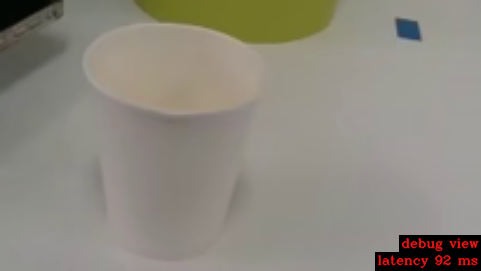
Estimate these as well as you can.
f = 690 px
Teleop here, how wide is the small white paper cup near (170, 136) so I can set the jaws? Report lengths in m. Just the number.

0.057

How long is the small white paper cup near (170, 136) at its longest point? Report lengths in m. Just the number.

0.101

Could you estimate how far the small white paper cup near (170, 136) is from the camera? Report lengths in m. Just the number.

0.251

